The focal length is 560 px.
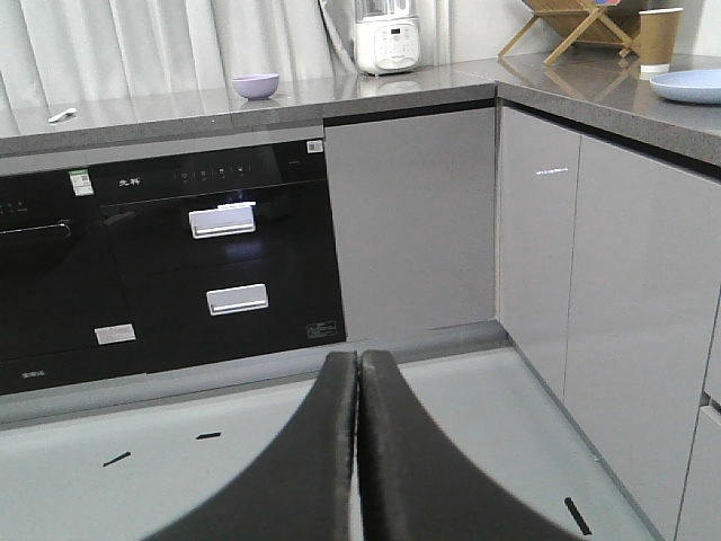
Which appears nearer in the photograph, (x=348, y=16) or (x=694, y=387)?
(x=694, y=387)

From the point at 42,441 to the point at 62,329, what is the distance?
326 millimetres

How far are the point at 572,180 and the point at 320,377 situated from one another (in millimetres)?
1131

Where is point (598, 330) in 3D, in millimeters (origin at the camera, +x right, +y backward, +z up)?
(466, -1103, -151)

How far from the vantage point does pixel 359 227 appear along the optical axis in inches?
61.58

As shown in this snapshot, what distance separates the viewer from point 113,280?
152.3 centimetres

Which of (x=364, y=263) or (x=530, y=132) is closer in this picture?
(x=530, y=132)

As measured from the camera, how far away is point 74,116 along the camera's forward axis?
61.48 inches

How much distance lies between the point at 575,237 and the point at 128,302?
116.4 cm

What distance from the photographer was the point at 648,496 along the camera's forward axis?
0.998m

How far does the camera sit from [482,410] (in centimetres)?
151.4

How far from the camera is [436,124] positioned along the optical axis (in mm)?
1478

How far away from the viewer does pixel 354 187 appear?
1.516 metres

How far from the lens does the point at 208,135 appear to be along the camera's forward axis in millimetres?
1408

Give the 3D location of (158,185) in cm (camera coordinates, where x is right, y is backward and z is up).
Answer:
(-51.9, -144.2, 17.6)

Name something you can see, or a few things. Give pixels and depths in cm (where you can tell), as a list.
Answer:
- brown paper cup (658, 38): 126.8 cm
- lavender bowl (257, 86): 151.0 cm
- pale blue plate (691, 86)
- grey countertop (169, 109)
- pale spoon (61, 114): 158.5 cm

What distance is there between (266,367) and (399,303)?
45.2 centimetres

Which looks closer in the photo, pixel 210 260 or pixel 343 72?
pixel 210 260
